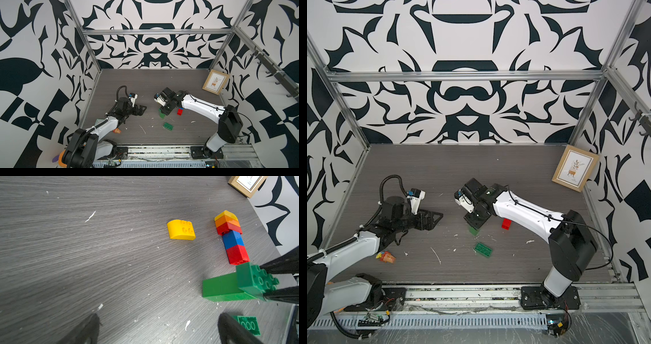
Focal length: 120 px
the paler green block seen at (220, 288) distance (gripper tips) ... 15 cm
